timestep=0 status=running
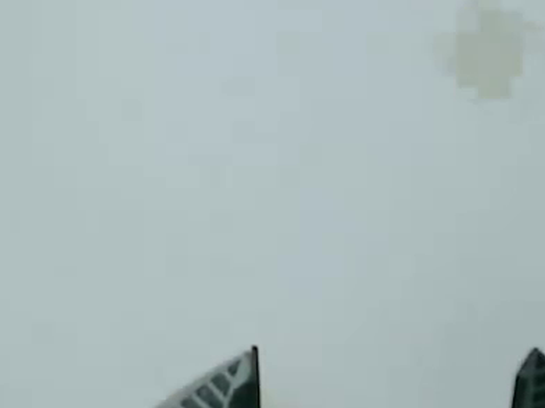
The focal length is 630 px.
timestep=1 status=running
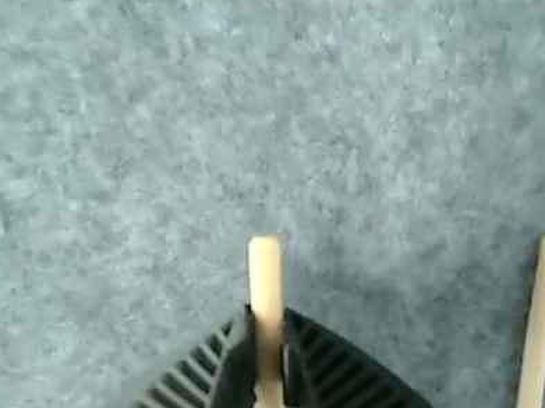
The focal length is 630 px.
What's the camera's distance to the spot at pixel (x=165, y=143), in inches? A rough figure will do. 6 inches.
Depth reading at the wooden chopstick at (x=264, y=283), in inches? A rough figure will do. 5 inches.
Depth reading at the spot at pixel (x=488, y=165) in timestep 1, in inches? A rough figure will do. 6 inches.
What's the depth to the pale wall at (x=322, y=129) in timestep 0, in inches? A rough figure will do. 17 inches.
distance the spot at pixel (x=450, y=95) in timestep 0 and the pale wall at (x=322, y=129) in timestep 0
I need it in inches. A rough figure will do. 4 inches.
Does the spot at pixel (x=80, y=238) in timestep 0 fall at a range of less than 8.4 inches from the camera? No.
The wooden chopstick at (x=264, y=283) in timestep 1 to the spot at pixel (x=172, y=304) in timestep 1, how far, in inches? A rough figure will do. 1 inch.
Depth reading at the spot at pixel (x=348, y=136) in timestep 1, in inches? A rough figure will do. 6 inches.
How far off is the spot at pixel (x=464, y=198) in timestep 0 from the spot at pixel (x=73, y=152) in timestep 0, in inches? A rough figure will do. 11 inches.
